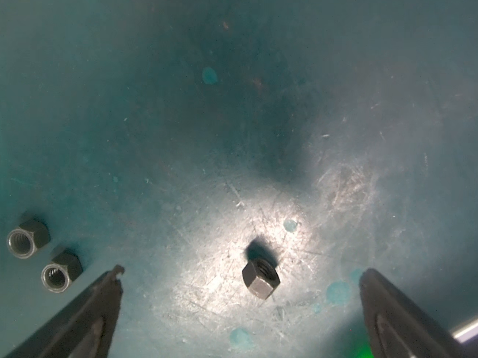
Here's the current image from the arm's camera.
- If the arm swaps the places of the black nut at 61,271 and the dark nut at 261,280, which way does the dark nut at 261,280 travel in the image, left or right?
= left
- Would the black nut at 61,271 be cut away before the middle if you cropped the photo bit by bit from its right side?
= no
